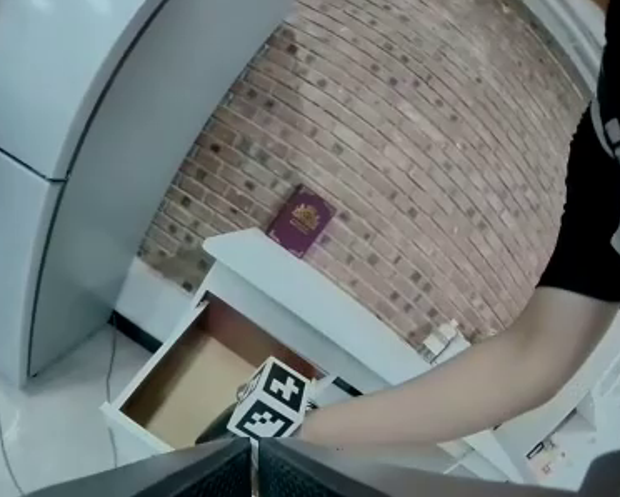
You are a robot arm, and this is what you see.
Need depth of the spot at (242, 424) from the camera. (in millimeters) Close to 227 millimeters.
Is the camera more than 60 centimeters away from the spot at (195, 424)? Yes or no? no
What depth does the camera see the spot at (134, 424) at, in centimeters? Roughly 20.2 centimeters.
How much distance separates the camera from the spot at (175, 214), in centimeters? Close to 92.5 centimeters.
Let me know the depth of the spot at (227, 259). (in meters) Its depth is about 0.379 meters.
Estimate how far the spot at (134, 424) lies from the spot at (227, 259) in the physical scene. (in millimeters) Estimated: 271 millimeters.
